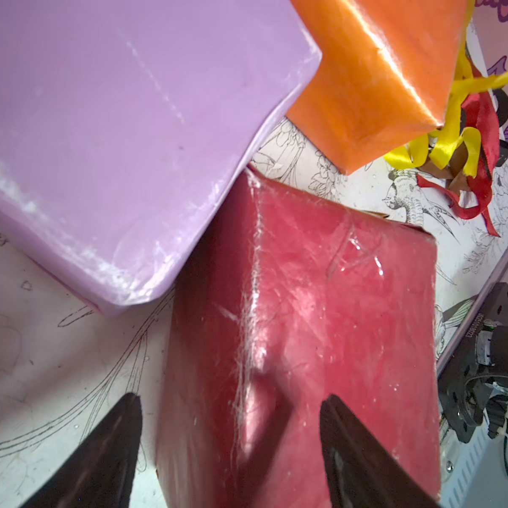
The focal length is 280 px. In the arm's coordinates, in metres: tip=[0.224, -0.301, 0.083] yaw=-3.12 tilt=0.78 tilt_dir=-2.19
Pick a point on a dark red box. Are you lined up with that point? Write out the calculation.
Dark red box: pixel (304, 302)
Going straight down, the gripper lands at: (233, 410)
Gap right in the picture ≈ 0.030 m
Gap up in the picture ≈ 0.033 m
Picture right, in the arm's axes = (cos(yaw), sin(yaw)) = (cos(-3.12), sin(-3.12)) = (-1.000, -0.022)
Picture up, in the arm's axes = (-sin(yaw), cos(yaw)) = (0.022, -1.000)
Move = gap right × picture right + gap up × picture up = 0.030 × (-1.000, -0.022) + 0.033 × (0.022, -1.000) = (-0.029, -0.034) m
Target = tip + move = (0.224, -0.301) + (-0.029, -0.034) = (0.195, -0.335) m
Distance to move = √((-0.029)² + (-0.034)²) = 0.045 m
Lined up (within 0.02 m)? 0.045 ≥ 0.02, so no
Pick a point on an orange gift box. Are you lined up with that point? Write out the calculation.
Orange gift box: pixel (372, 101)
Going straight down, the gripper lands at: (233, 410)
Gap right in the picture ≈ 0.103 m
Gap up in the picture ≈ 0.144 m
Picture right, in the arm's axes = (cos(yaw), sin(yaw)) = (cos(-3.12), sin(-3.12)) = (-1.000, -0.022)
Picture up, in the arm's axes = (-sin(yaw), cos(yaw)) = (0.022, -1.000)
Move = gap right × picture right + gap up × picture up = 0.103 × (-1.000, -0.022) + 0.144 × (0.022, -1.000) = (-0.100, -0.146) m
Target = tip + move = (0.224, -0.301) + (-0.100, -0.146) = (0.124, -0.447) m
Distance to move = √((-0.100)² + (-0.146)²) = 0.177 m
Lined up (within 0.02 m)? 0.177 ≥ 0.02, so no
